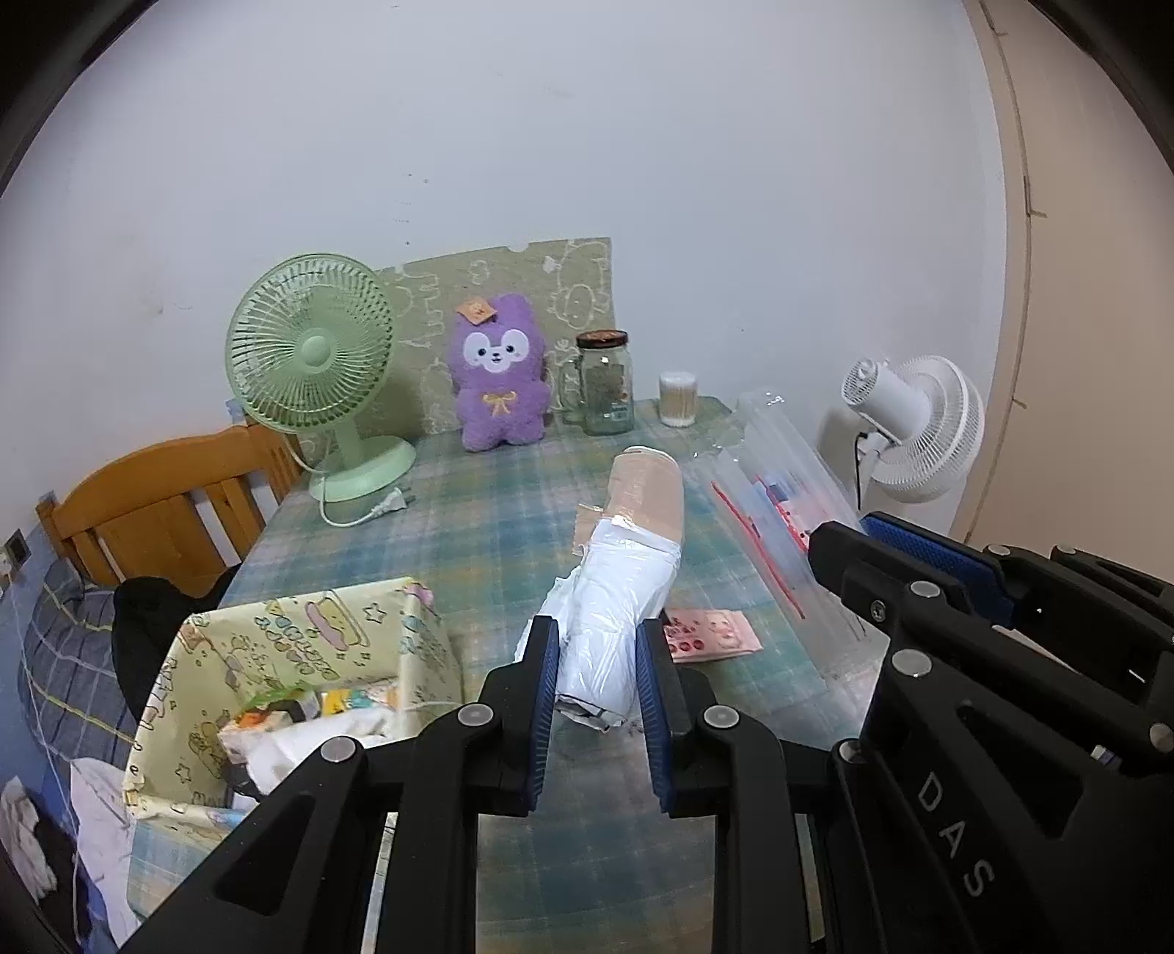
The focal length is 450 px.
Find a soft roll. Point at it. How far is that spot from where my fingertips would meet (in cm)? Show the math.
Where the fingertips would meet: at (590, 630), depth ≈ 13.1 cm
Soft roll: at (624, 580), depth ≈ 13.2 cm
Forward = object depth - fingertip depth = 13.2 - 13.1 = 0.1 cm
Right of the fingertips ≈ 1.0 cm
Down from the fingertips ≈ -1.5 cm
Distance = √(forward² + right² + down²) = √(0.1² + 1.0² + (-1.5)²) = 1.8 cm
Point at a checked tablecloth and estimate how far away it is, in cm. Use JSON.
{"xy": [478, 514], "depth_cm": 48.6}
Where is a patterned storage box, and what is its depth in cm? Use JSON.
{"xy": [294, 661], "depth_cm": 25.1}
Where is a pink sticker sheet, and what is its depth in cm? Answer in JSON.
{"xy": [712, 635], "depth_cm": 29.6}
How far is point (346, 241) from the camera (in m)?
0.505
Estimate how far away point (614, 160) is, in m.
0.521
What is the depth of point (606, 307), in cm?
65.0
